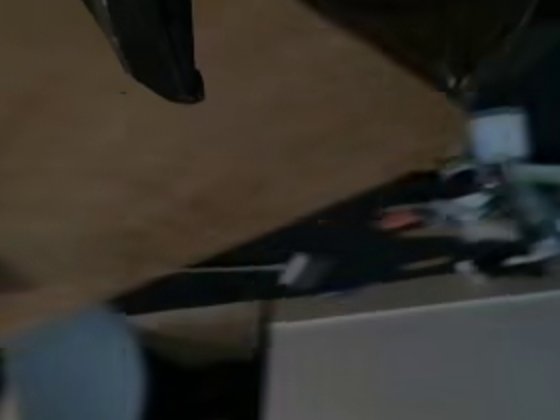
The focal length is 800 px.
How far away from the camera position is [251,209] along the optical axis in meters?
0.375

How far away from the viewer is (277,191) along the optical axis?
0.355 m

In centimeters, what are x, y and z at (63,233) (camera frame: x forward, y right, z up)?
(41.2, -11.0, -1.1)

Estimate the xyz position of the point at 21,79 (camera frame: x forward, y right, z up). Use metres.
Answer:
(0.280, -0.090, 0.046)

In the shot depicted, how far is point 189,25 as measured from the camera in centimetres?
9.2

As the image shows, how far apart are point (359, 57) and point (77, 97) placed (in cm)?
10.3

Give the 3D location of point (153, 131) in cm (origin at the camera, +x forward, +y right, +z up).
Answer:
(31.0, -4.8, 3.1)

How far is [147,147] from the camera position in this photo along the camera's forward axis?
32.3 centimetres

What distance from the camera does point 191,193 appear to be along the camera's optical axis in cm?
36.1

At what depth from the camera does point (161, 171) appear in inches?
13.47

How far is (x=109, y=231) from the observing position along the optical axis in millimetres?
407

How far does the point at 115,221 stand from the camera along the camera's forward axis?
15.57 inches

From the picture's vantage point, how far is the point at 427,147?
31.0cm
